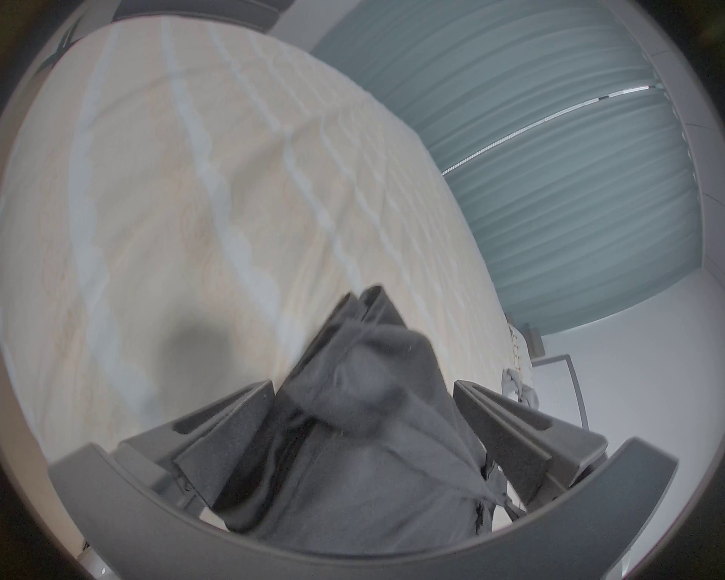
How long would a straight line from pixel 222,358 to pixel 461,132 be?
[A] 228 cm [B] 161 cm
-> [B] 161 cm
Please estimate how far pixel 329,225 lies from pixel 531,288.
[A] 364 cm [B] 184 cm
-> [B] 184 cm
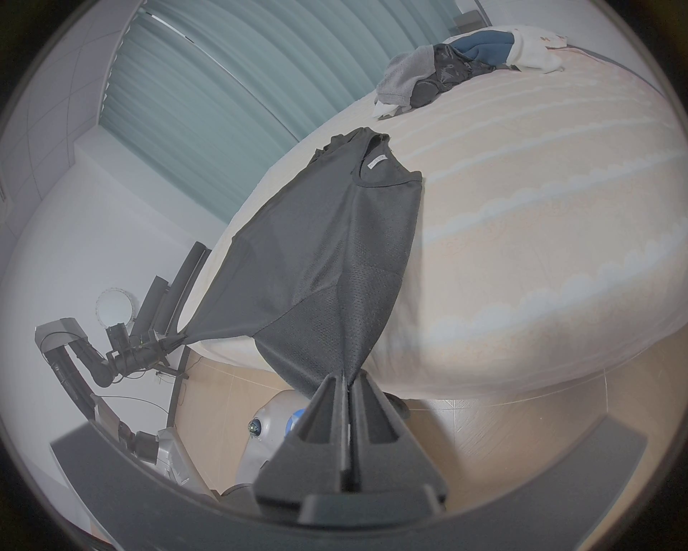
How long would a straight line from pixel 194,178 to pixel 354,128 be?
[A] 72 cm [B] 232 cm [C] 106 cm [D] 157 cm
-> [B] 232 cm
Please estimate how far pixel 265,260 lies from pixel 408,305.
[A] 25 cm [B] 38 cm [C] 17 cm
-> [A] 25 cm
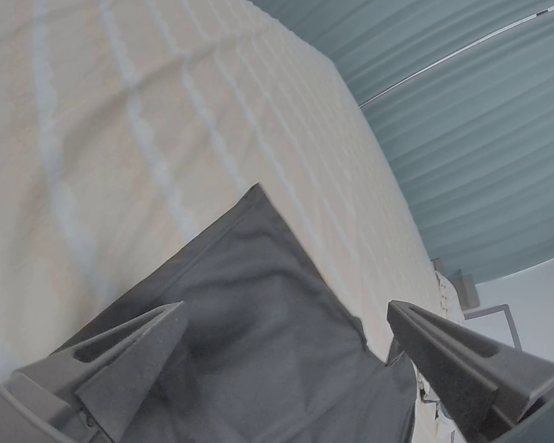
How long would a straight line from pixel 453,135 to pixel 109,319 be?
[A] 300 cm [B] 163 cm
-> [B] 163 cm
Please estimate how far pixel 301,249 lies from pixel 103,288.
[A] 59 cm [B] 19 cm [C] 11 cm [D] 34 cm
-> [B] 19 cm
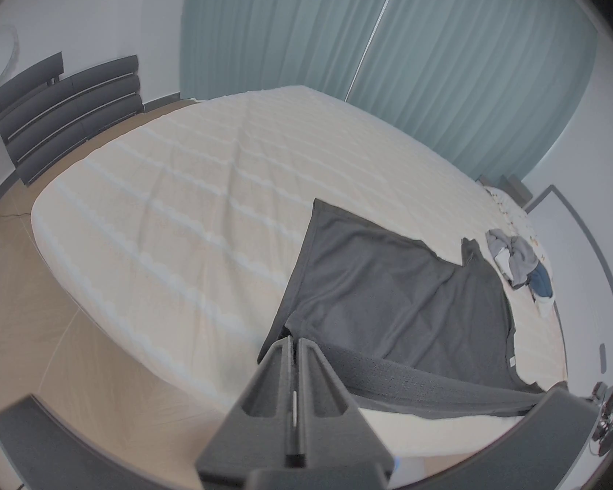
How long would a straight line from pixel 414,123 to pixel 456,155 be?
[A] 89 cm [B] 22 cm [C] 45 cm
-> [C] 45 cm
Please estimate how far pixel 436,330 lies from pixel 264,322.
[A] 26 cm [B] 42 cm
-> [A] 26 cm
